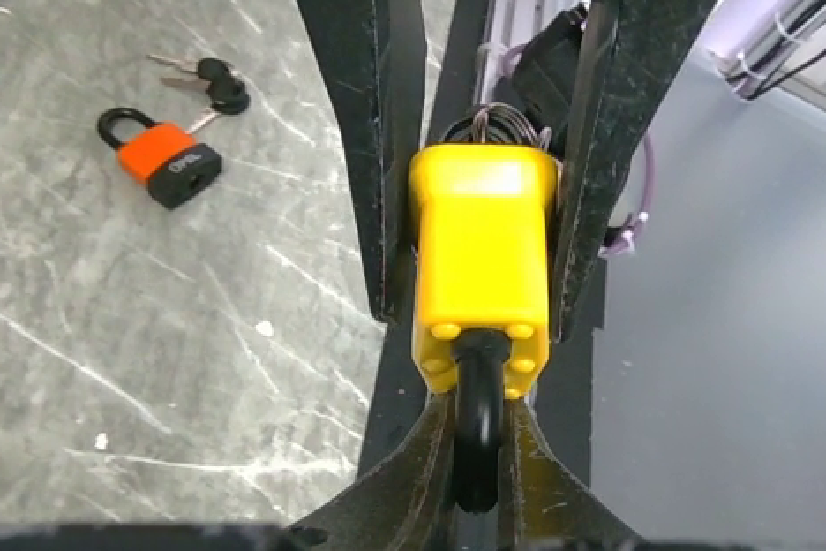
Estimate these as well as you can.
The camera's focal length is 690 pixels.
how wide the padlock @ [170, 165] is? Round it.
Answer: roughly 0.04 m
